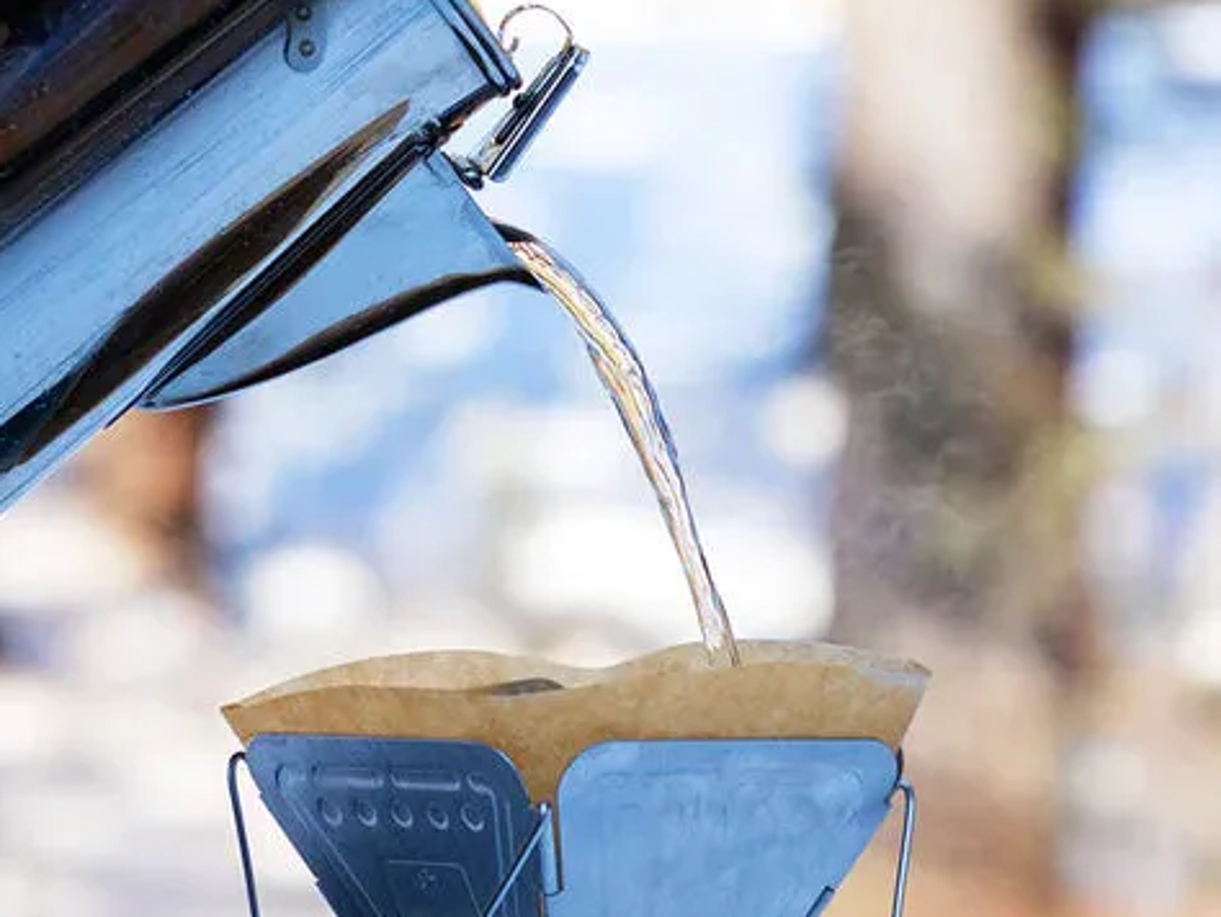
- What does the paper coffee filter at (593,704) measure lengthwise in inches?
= 5.9
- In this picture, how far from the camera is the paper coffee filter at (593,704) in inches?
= 40.7
